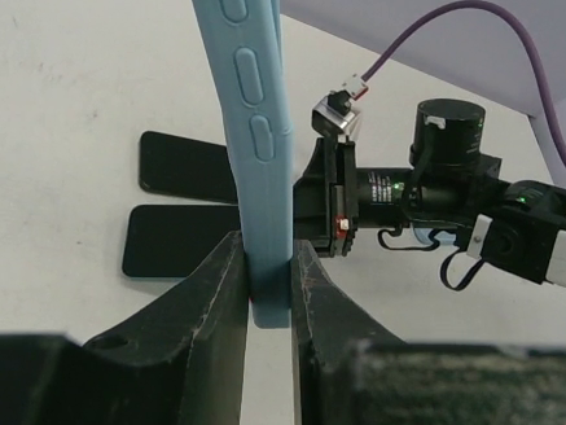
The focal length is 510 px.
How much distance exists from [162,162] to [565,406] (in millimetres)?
524

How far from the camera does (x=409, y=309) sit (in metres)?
0.615

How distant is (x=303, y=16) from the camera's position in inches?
31.12

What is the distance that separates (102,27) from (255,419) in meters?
0.455

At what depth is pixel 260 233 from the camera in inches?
4.81

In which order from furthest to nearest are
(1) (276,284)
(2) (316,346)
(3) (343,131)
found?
(3) (343,131)
(1) (276,284)
(2) (316,346)

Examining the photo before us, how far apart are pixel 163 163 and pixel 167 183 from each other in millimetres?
23

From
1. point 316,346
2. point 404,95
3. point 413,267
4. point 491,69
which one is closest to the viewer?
point 316,346

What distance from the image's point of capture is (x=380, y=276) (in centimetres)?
61.6

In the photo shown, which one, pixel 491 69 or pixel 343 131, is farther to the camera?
pixel 491 69

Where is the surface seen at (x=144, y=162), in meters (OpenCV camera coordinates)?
(-0.142, -0.051, 0.521)

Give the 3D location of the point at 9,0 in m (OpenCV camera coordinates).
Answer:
(-0.294, -0.228, 0.535)

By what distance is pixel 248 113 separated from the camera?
9.8cm

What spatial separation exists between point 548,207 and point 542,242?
3.1 centimetres

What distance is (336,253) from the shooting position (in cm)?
46.0

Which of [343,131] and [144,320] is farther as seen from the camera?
[343,131]

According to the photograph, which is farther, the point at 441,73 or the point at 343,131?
the point at 441,73

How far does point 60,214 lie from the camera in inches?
18.14

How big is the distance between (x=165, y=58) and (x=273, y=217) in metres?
0.539

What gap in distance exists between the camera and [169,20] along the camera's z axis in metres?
0.638

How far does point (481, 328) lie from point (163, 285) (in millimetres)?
417

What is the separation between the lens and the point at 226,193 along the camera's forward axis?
1.815 ft

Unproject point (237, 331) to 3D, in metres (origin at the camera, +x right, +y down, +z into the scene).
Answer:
(-0.010, 0.026, 0.114)
